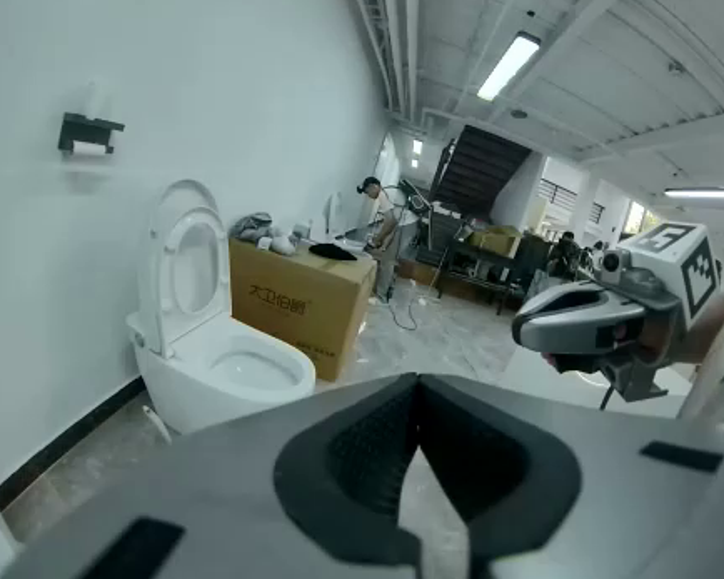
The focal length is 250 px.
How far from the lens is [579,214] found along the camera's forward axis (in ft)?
10.781

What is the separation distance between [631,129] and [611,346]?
3999 millimetres

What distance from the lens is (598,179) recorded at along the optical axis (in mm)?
2960

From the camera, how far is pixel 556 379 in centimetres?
120.4

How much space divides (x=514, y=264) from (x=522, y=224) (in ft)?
2.593

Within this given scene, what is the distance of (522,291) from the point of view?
3937 millimetres

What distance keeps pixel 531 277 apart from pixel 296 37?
15.329 ft

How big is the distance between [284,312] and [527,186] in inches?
180.27

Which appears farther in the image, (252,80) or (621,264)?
(252,80)

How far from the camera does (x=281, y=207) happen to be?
6.419 ft

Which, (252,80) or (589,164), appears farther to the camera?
(589,164)

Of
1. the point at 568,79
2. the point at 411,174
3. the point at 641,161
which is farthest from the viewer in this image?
the point at 411,174

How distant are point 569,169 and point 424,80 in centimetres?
322.5

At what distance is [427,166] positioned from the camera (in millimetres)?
5211

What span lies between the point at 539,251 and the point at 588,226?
4.215 feet

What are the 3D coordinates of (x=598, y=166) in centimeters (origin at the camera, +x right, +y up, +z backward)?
(405.6, 205.7, -283.4)

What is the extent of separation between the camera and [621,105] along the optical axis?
1380 millimetres

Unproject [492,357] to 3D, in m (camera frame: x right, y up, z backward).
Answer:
(1.270, -0.725, -2.294)

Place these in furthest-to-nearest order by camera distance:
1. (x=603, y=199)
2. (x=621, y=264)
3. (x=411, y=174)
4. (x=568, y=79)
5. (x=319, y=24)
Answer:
1. (x=411, y=174)
2. (x=603, y=199)
3. (x=568, y=79)
4. (x=319, y=24)
5. (x=621, y=264)

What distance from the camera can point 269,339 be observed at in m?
1.119

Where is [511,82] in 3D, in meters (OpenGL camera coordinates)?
(1.640, 2.376, -1.959)

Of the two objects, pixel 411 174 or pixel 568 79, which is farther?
pixel 411 174

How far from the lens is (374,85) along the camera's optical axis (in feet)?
9.128
